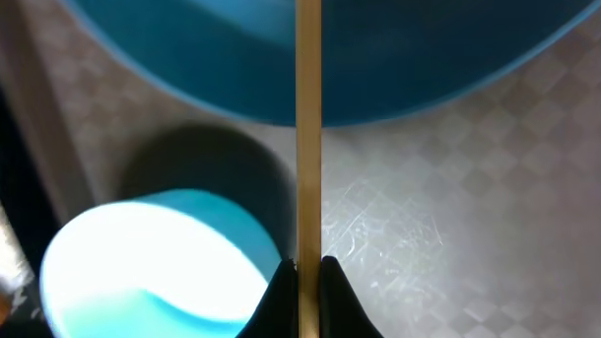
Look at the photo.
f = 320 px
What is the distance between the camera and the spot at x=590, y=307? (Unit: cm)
15.4

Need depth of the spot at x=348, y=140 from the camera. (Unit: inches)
6.0

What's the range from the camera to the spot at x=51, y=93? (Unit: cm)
17.0

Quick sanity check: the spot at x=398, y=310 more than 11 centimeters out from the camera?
yes

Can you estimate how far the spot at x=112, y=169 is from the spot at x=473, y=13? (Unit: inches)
7.4

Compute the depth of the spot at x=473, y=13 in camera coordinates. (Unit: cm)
11.2

